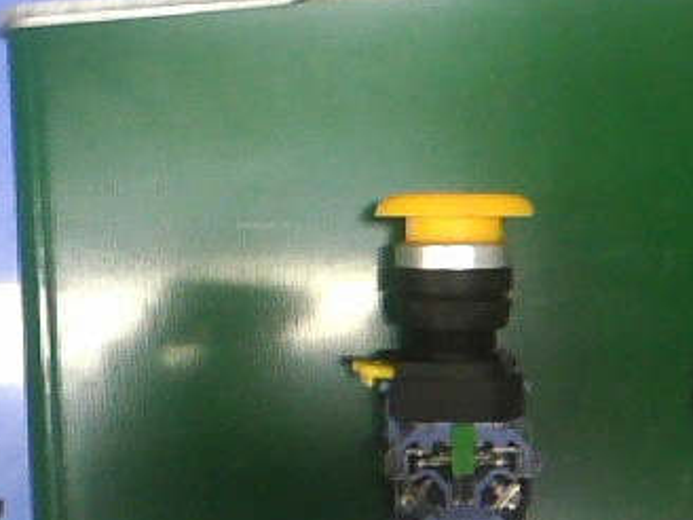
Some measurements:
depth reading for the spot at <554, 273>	26.4cm
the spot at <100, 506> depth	25.5cm
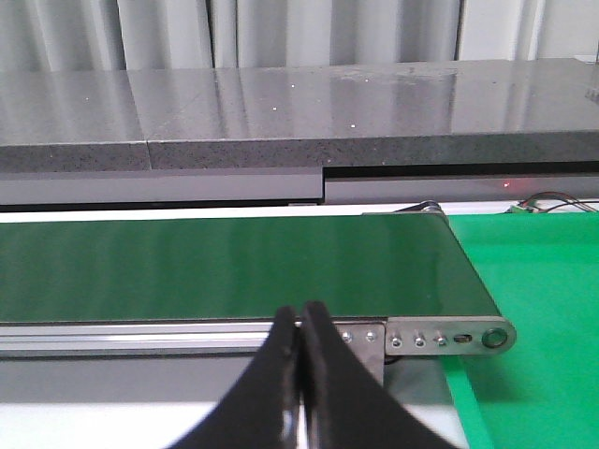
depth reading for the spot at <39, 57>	104.3cm
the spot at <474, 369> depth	33.6cm
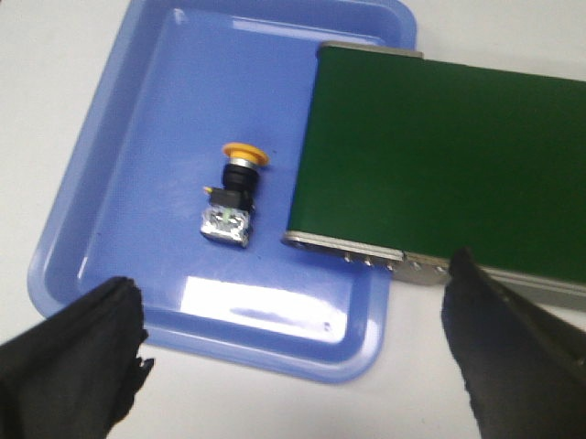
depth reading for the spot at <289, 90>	39.6cm
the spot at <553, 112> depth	31.4cm
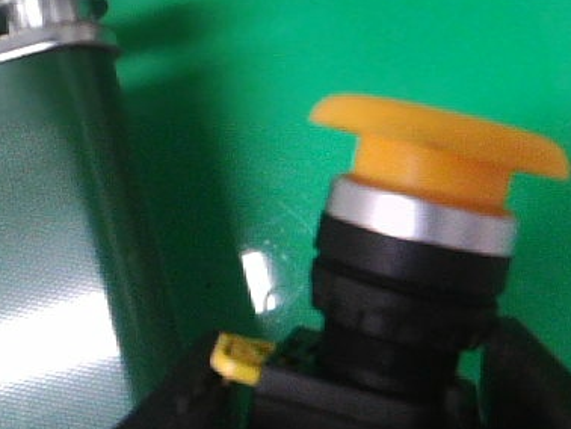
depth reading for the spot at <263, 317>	22.5cm
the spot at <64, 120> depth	17.6cm
